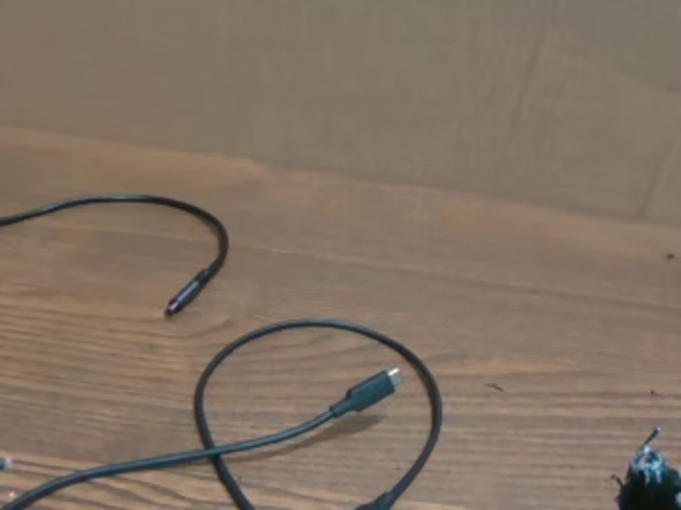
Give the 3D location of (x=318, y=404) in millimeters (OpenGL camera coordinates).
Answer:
(-12, -81, -351)

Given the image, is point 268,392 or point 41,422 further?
point 268,392

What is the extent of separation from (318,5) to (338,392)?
0.351m

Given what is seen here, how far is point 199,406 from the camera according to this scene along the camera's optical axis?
1.093 ft

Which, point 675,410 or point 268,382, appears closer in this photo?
point 268,382

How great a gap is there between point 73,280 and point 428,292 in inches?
9.45

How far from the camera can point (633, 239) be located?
0.596 metres

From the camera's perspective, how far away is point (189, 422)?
1.064 ft

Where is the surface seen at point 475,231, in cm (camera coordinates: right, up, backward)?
(11.4, 1.9, -56.1)

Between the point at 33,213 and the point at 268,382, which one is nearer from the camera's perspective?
the point at 268,382

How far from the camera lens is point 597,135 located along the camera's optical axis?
0.612 meters

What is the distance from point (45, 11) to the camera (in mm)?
562

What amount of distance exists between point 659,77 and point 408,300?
0.329m

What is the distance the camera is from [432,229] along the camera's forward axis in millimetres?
553

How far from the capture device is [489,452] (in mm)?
341

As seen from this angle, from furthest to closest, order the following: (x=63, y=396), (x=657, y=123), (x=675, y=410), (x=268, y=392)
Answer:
(x=657, y=123)
(x=675, y=410)
(x=268, y=392)
(x=63, y=396)

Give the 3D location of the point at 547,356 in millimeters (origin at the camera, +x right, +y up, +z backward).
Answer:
(132, -65, -422)

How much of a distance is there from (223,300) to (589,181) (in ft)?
1.284

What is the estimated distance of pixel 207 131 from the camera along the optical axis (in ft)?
2.010

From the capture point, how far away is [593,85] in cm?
59.0

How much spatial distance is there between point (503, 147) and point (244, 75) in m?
0.249

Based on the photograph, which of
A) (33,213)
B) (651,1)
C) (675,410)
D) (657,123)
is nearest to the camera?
(675,410)

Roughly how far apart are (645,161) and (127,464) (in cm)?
53.8
